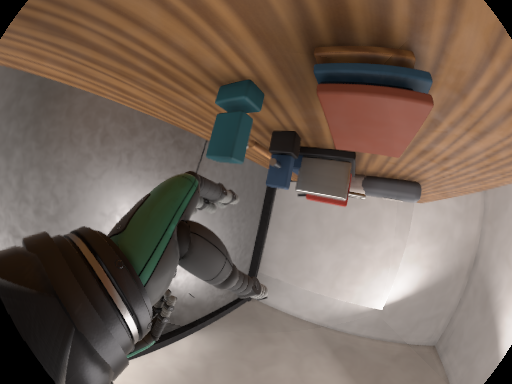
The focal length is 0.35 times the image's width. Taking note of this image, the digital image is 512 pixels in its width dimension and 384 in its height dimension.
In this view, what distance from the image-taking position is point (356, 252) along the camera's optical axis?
1736 millimetres

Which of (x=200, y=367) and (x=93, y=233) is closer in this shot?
(x=93, y=233)

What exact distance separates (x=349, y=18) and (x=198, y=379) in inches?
80.65

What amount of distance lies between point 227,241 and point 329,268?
1237 mm

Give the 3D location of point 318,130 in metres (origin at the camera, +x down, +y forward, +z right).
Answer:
(-0.126, 0.340, 0.129)

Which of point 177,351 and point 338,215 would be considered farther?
point 338,215

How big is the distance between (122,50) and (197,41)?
119 millimetres

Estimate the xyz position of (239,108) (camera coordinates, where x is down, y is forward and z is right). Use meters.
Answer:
(-0.123, 0.245, -0.024)

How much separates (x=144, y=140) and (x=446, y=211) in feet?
10.317

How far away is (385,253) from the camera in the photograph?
1.556 metres

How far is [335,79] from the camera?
128 millimetres

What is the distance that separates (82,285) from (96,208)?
0.978 meters

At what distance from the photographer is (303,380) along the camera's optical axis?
1.014 meters

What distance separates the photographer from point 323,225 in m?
1.980

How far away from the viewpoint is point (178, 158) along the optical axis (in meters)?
1.061

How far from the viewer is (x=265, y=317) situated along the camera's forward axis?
2132mm

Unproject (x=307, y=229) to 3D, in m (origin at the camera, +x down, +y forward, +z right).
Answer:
(0.452, 2.073, 0.621)

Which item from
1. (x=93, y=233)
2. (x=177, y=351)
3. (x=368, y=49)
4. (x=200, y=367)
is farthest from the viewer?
(x=177, y=351)

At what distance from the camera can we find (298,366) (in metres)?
1.222

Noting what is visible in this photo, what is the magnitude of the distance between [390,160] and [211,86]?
444 mm

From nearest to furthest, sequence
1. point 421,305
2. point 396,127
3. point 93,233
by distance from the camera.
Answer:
1. point 93,233
2. point 396,127
3. point 421,305

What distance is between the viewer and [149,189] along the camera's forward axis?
3.022 ft

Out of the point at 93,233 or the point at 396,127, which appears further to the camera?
the point at 396,127
